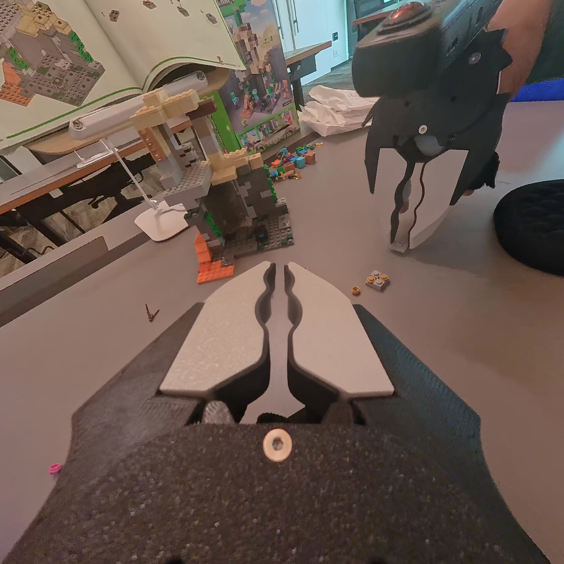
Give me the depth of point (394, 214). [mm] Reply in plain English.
234 mm from the camera.
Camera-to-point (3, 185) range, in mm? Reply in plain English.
Its depth is about 1560 mm.
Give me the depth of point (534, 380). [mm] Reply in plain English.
Its depth is about 150 mm.
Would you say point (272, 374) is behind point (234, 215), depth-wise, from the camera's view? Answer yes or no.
no
